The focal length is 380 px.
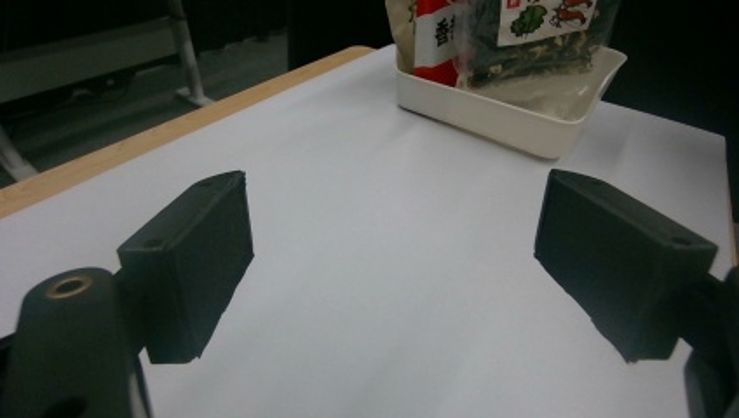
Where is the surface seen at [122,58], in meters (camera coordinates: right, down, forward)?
(-1.008, -0.618, 1.533)

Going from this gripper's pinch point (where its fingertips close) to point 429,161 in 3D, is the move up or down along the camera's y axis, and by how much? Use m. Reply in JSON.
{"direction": "up", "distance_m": 0.047}

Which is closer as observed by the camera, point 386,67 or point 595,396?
point 595,396

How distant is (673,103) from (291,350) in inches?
25.87

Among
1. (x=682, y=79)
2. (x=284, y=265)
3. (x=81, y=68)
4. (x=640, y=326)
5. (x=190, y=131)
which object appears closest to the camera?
(x=640, y=326)

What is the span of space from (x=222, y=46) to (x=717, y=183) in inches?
100.34

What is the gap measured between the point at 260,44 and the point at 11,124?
1427 mm

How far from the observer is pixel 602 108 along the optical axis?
1.729 feet

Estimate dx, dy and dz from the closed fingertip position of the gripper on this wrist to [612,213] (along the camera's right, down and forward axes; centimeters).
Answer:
(4.7, 0.6, -2.7)

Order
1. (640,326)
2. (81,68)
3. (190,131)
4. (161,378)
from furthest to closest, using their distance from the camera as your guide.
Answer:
(81,68), (190,131), (161,378), (640,326)

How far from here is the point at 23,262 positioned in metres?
0.273

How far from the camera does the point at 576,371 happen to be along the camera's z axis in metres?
0.235

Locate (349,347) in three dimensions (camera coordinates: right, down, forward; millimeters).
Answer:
(-13, 87, 239)

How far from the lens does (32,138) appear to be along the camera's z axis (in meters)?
1.539

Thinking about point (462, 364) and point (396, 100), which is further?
point (396, 100)

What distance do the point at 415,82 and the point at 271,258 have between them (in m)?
0.280

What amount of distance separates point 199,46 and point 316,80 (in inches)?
82.08

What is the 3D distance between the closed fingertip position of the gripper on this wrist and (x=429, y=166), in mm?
297

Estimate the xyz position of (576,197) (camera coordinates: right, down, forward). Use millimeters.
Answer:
(49, -3, 90)

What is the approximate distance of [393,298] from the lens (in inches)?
10.57

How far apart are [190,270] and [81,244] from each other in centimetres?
28.6

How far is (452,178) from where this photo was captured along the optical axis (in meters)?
0.383

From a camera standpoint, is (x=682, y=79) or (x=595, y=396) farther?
(x=682, y=79)

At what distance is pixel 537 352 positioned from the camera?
244 mm

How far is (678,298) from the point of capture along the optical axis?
2.83 inches

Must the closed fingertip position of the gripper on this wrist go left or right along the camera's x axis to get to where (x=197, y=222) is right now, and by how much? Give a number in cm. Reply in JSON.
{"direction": "left", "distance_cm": 4.0}

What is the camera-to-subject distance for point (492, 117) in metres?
0.414
